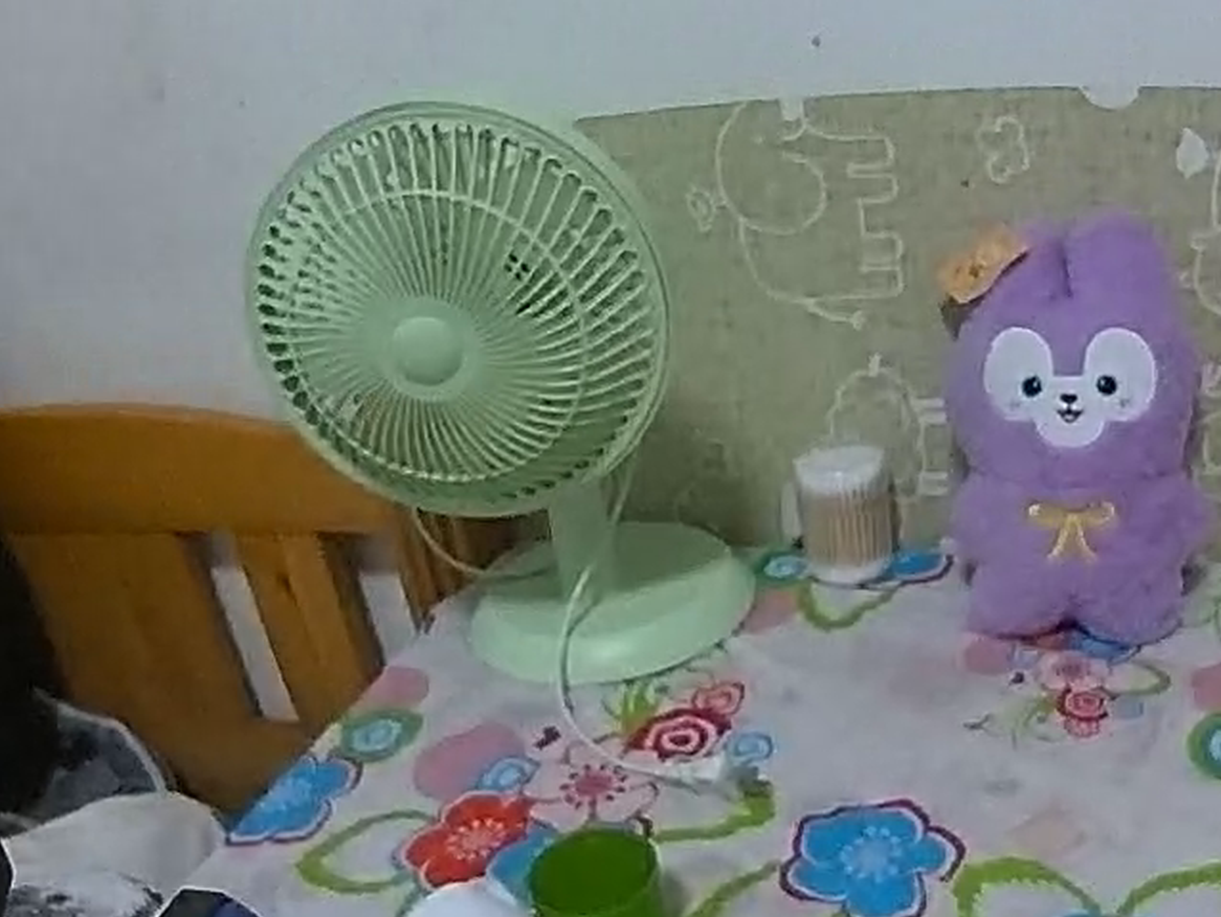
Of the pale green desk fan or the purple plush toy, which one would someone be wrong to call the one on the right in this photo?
the pale green desk fan
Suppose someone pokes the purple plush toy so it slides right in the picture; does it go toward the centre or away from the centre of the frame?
away from the centre
